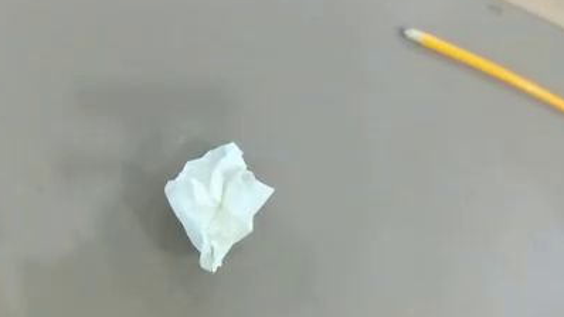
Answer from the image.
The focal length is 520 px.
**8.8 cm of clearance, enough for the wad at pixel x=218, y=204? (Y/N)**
Y.

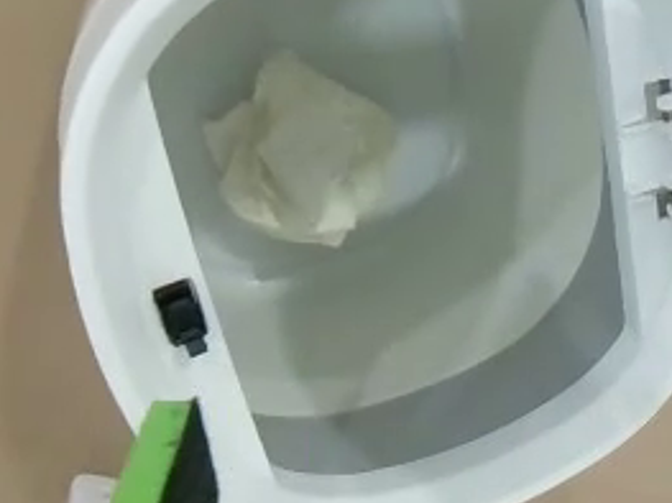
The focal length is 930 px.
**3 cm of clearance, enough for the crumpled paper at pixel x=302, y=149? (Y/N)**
N.

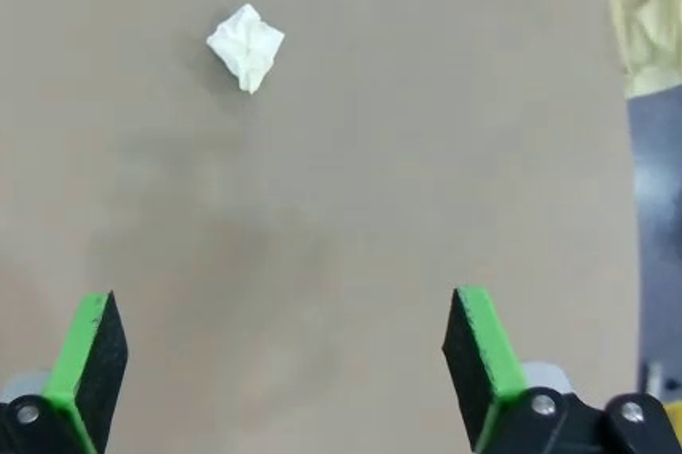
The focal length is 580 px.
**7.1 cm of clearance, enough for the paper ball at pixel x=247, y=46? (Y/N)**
Y.

